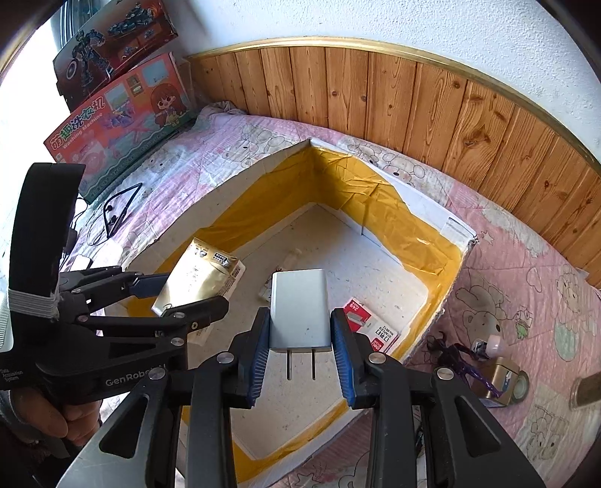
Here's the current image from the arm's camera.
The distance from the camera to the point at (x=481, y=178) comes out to 0.33 m.
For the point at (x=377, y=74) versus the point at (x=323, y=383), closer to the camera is the point at (x=323, y=383).
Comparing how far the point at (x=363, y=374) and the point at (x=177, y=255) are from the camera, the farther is the point at (x=177, y=255).
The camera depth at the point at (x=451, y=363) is 0.20 m.
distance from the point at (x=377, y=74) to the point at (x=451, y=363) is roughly 0.47 m
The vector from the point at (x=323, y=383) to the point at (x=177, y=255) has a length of 0.21 m.
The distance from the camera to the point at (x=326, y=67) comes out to 0.35 m.
